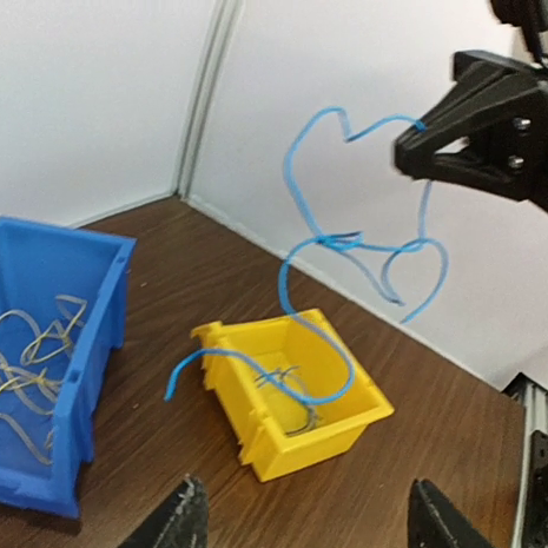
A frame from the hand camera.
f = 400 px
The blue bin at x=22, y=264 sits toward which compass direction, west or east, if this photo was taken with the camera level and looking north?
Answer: West.
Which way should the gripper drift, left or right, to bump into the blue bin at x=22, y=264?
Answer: Left.
